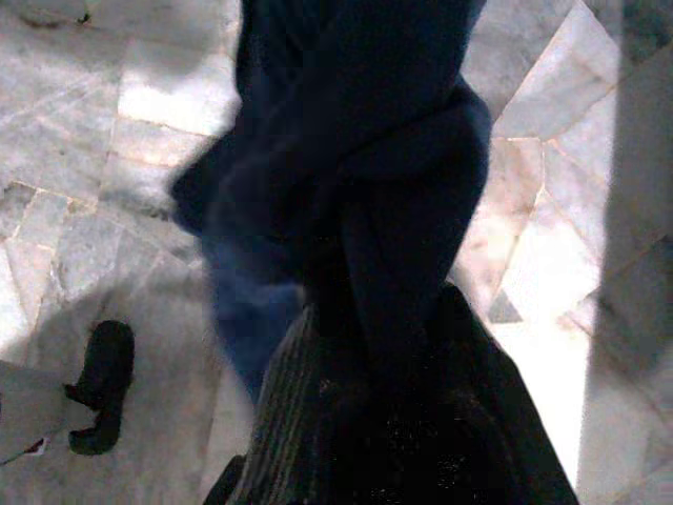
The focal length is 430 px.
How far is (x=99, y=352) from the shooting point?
631mm

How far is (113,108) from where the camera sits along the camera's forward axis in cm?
73.2

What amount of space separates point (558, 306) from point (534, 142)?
27.9cm

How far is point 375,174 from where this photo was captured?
0.061 meters

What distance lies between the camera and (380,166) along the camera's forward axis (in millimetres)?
61

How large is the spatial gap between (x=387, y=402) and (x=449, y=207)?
0.029 meters

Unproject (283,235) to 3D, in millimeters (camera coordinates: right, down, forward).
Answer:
(-10, -2, 77)

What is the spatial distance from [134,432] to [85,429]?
2.63 inches

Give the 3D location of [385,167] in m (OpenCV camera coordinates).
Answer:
(0.007, -0.011, 0.061)

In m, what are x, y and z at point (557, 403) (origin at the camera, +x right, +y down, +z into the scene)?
(0.349, 0.244, 0.670)

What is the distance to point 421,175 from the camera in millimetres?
61

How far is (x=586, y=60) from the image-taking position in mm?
747

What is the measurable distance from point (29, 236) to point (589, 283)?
919 mm

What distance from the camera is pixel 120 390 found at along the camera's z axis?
63.4 centimetres

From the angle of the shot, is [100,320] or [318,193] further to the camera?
[100,320]

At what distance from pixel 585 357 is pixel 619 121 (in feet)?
1.331

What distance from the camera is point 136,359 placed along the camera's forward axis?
65.8cm

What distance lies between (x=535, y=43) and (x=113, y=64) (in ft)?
2.457

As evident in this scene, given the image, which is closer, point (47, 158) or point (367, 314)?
point (367, 314)

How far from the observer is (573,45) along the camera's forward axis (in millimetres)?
751

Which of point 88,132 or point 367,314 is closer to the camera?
point 367,314
